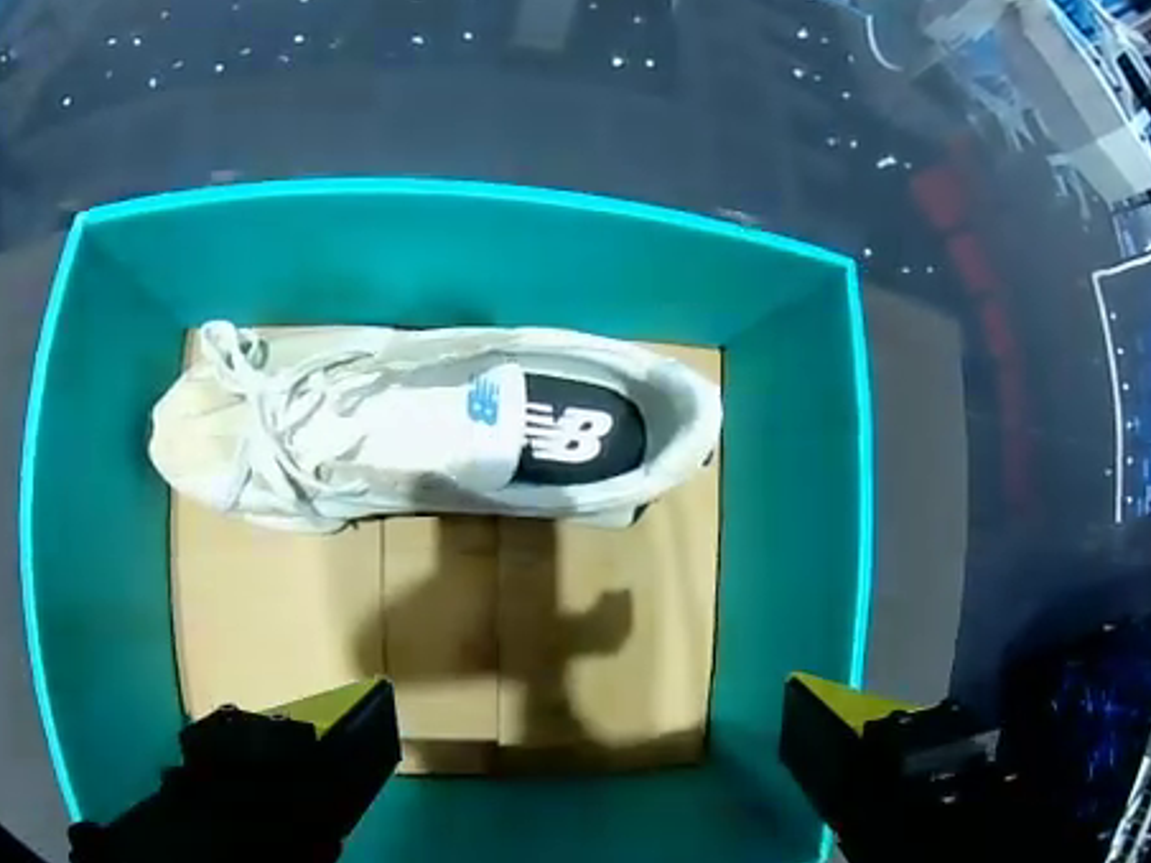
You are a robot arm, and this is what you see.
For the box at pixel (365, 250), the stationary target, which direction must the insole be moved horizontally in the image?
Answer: Left
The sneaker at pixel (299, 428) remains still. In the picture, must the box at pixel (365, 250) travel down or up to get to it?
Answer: Down
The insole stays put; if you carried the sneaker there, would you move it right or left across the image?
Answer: Right
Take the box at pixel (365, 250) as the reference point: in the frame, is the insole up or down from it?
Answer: Down
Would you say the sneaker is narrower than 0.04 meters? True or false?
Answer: False
